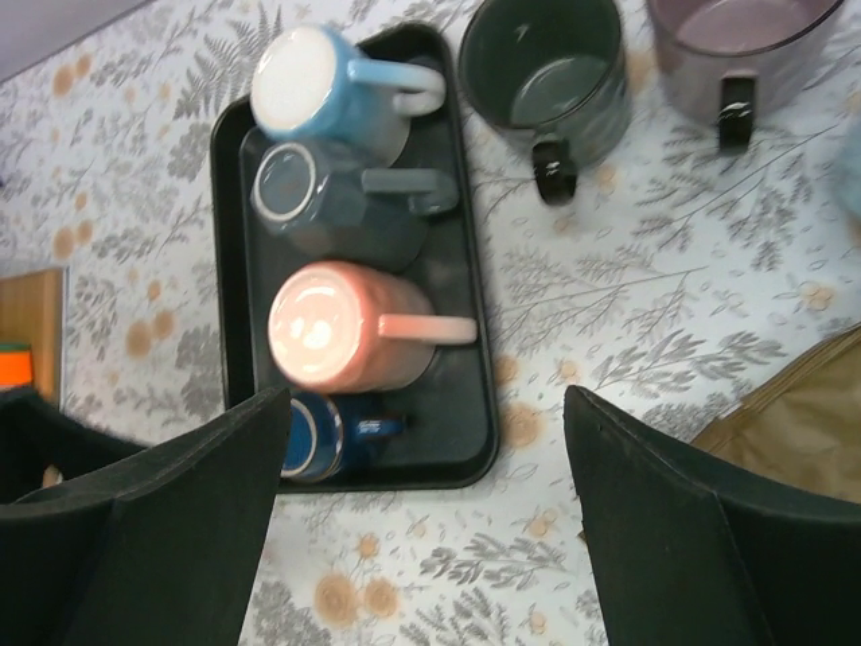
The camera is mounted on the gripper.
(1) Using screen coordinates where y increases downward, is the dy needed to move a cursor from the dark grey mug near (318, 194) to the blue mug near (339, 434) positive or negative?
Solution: Positive
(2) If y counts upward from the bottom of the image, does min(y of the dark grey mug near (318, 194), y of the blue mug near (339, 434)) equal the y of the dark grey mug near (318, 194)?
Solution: No
